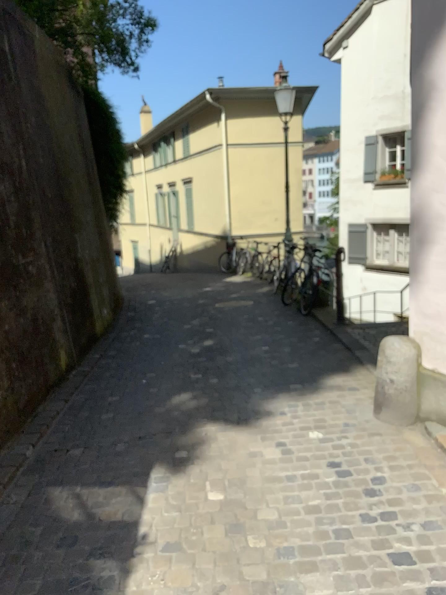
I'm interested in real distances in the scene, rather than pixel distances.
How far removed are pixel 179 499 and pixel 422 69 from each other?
111 inches

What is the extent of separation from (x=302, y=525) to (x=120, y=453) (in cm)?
135

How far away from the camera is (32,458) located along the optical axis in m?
3.20

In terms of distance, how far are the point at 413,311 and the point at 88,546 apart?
7.58 feet

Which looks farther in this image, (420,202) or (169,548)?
(420,202)

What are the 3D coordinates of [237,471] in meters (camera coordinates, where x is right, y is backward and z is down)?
(0.07, -2.82, 0.99)

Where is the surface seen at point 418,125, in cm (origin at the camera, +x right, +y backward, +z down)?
(117, -303, -103)

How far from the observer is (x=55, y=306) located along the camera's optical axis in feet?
16.0

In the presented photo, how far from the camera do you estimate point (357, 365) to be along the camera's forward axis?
15.2ft

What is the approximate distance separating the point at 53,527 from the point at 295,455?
1.36 metres

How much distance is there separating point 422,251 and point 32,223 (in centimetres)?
340

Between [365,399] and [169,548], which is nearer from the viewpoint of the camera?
[169,548]

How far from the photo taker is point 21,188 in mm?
4402

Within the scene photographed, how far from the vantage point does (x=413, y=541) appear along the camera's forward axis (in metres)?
2.14

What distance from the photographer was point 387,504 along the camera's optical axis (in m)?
2.41

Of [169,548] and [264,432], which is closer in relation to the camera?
[169,548]

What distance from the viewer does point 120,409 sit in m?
3.97

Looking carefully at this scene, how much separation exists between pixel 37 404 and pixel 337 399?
238 centimetres

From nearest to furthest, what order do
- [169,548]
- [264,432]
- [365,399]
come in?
[169,548] < [264,432] < [365,399]

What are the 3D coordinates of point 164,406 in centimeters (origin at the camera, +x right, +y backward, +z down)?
(-46, -393, 87)

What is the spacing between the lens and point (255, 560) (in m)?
2.10

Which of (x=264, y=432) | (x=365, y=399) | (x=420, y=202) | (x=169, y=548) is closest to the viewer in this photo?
(x=169, y=548)

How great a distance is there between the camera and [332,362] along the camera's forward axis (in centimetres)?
475
